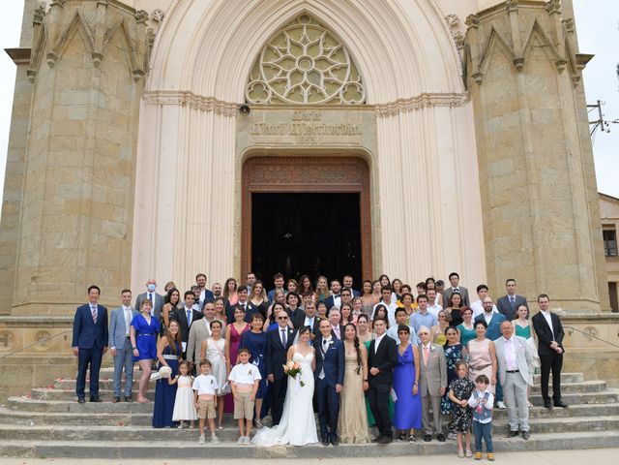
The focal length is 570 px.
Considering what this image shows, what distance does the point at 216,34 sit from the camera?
574 inches

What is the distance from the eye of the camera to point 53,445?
24.8ft

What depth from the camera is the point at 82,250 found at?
1176cm

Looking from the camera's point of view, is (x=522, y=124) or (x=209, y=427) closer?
(x=209, y=427)

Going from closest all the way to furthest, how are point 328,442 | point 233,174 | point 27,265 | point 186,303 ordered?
point 328,442, point 186,303, point 27,265, point 233,174

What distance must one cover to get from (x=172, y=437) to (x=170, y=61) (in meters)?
9.49

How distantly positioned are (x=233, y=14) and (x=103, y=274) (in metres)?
7.49

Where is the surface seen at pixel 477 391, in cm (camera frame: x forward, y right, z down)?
(754, 221, 209)

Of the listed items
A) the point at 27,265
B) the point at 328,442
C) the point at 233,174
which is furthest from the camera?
the point at 233,174

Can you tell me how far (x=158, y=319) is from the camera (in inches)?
383

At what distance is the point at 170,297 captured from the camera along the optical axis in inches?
360

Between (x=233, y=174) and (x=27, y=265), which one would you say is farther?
(x=233, y=174)

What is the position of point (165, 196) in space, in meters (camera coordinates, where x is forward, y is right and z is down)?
(13.51, -3.39, -0.86)

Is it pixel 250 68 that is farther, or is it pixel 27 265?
pixel 250 68

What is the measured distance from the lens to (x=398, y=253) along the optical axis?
13984 mm

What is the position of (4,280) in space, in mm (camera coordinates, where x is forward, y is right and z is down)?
(14188, -7557, 1186)

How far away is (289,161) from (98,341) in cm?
770

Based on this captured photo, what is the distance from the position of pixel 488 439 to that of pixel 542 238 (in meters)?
6.12

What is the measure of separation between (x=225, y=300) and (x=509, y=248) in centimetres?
661

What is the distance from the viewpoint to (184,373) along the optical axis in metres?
8.18

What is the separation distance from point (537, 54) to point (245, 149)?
7.27m

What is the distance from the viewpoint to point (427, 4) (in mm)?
14648

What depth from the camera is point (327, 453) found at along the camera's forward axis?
7602 millimetres
